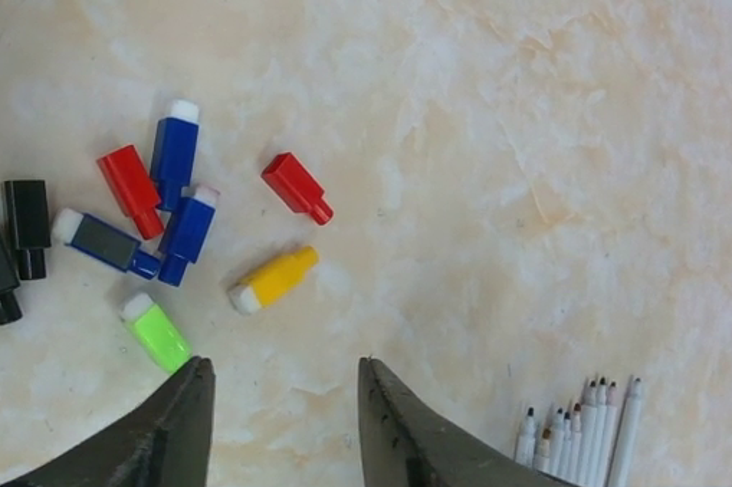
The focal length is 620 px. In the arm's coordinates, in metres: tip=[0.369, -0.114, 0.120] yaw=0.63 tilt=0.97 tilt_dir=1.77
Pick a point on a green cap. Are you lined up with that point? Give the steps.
Green cap: pixel (144, 315)
Where the gripper would land if it went straight down: (151, 341)
Offset right in the picture ≈ -0.003 m
Offset up in the picture ≈ 0.010 m
Picture right, in the arm's axes = (cos(yaw), sin(yaw)) = (cos(0.63), sin(0.63)) = (0.808, 0.589)
Picture up, in the arm's axes = (-sin(yaw), cos(yaw)) = (-0.589, 0.808)
Move = offset right · picture right + offset up · picture up = -0.003 · (0.808, 0.589) + 0.010 · (-0.589, 0.808) = (-0.008, 0.006) m
Goal = tip + move = (0.369, -0.114) + (-0.008, 0.006) = (0.361, -0.108) m
Length of the move = √((-0.008)² + 0.006²) = 0.010 m
Lined up (within 0.02 m)? 0.010 < 0.02, so yes
